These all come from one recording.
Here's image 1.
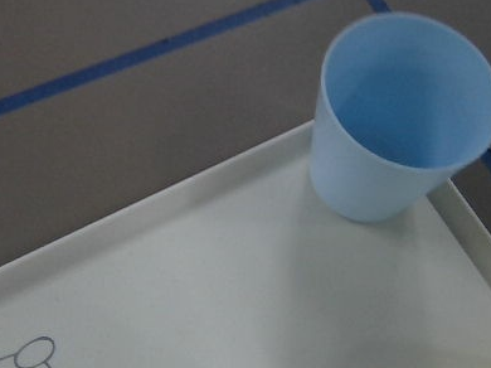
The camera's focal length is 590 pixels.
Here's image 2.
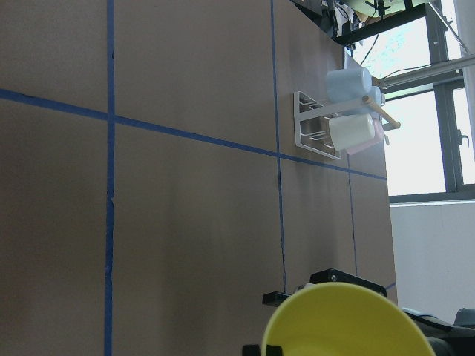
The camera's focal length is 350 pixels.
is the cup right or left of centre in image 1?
Right.
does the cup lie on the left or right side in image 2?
Right.
